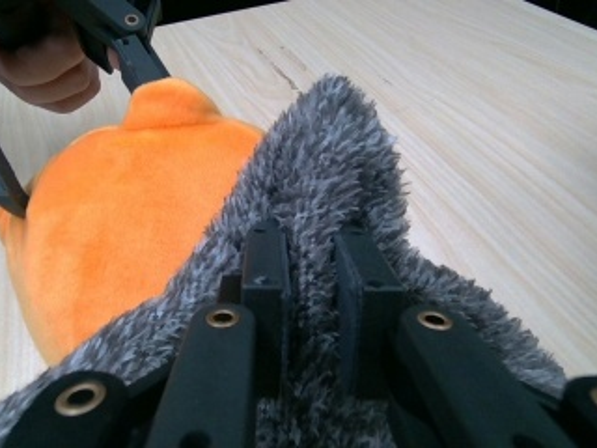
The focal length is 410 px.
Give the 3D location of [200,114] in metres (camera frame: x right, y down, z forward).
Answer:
(-0.034, -0.038, 0.138)

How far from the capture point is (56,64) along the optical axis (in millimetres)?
181

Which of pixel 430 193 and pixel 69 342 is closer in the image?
pixel 69 342

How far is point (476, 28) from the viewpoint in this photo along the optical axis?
46.0 cm

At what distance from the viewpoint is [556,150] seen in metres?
0.31

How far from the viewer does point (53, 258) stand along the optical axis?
0.12 metres

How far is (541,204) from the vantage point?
27.4cm

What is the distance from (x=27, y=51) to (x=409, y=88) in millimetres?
300

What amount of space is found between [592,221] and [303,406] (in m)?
0.26

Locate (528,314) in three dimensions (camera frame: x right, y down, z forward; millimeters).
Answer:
(118, 47, 218)

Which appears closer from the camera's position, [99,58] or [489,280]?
[99,58]

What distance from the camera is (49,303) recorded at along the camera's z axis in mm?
115

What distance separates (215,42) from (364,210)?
40.9cm

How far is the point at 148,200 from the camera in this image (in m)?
0.13

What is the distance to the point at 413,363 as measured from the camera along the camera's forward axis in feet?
0.20

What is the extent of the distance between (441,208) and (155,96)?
0.652 feet

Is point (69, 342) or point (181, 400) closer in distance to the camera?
point (181, 400)

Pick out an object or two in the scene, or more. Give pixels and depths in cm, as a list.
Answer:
- grey cloth [318,215]: 8.3 cm
